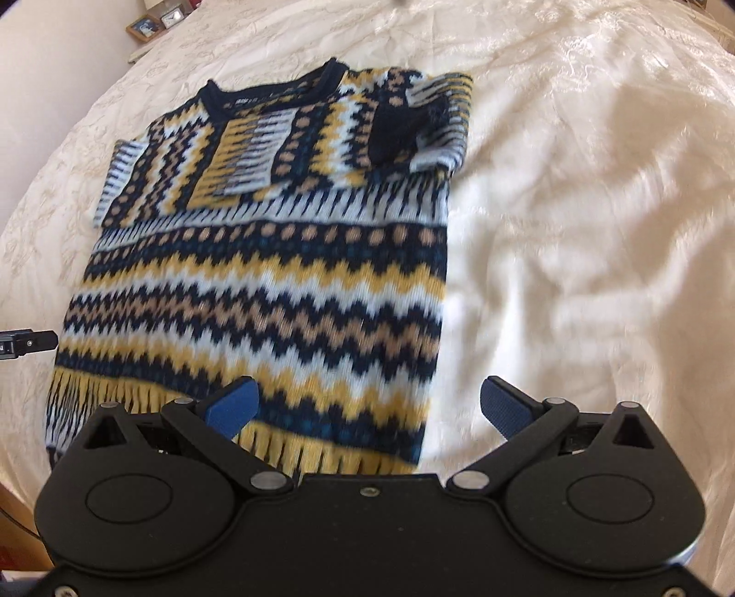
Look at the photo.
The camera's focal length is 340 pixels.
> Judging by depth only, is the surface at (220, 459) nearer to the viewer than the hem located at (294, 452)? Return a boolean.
True
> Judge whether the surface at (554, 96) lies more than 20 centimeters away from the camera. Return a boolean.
True
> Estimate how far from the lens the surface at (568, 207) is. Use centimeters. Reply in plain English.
The surface at (568, 207) sits 20.1 centimeters from the camera.
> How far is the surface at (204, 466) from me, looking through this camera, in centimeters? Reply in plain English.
Measured from the camera, the surface at (204, 466) is 5.6 centimeters away.
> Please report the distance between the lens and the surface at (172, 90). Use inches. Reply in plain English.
Relative to the camera, the surface at (172, 90) sits at a depth of 17.0 inches.
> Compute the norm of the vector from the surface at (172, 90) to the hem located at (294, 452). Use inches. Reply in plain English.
The real-world distance between the surface at (172, 90) and the hem located at (294, 452) is approximately 23.7 inches.
